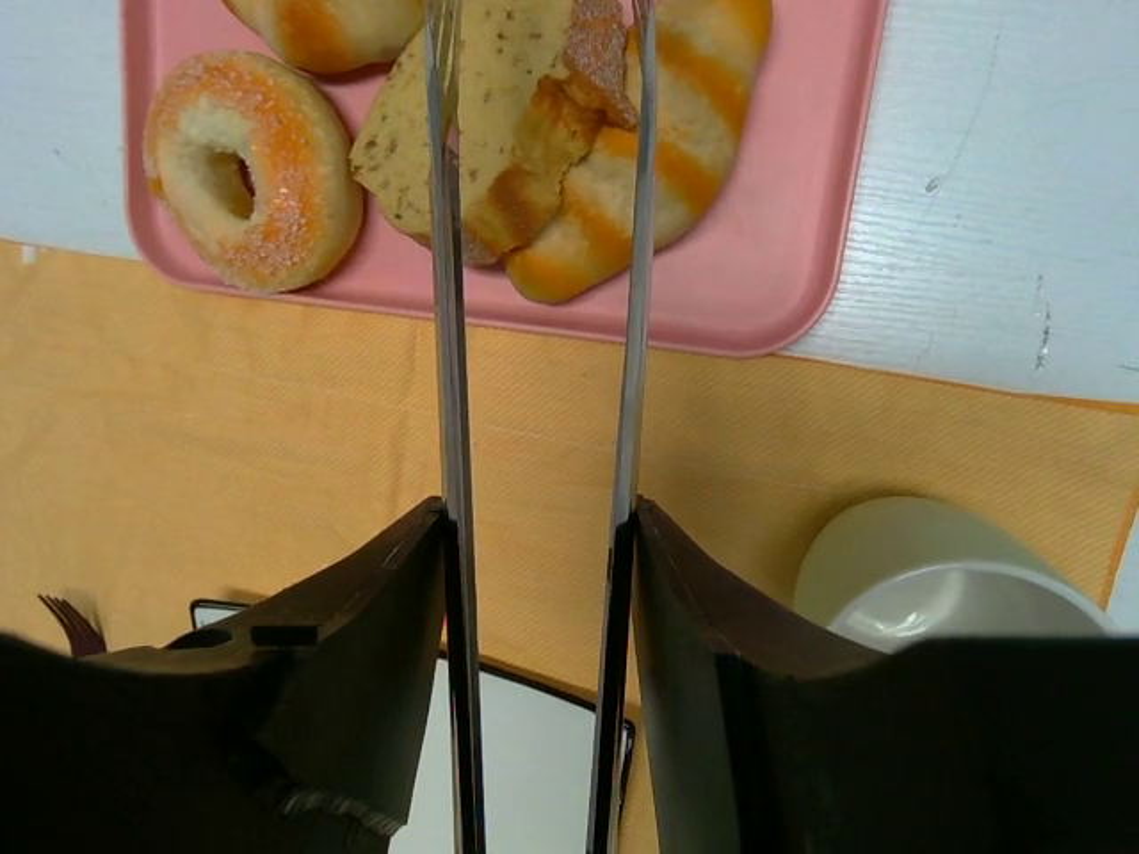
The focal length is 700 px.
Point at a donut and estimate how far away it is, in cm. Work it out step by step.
Position in the image: (242, 143)
Opposite edges: (180, 66), (331, 269)
Span in pixels = sqrt((331 - 180)^2 + (269 - 66)^2) = 253 px
Physical span: about 9.4 cm
Distance = focal length * physical span / span in pixels = 700 * 9.4 / 253 = 26.0 cm
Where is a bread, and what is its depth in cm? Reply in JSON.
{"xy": [709, 40], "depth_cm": 22.1}
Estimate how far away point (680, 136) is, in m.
0.226
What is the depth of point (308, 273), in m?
0.282
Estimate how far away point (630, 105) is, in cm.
22.4
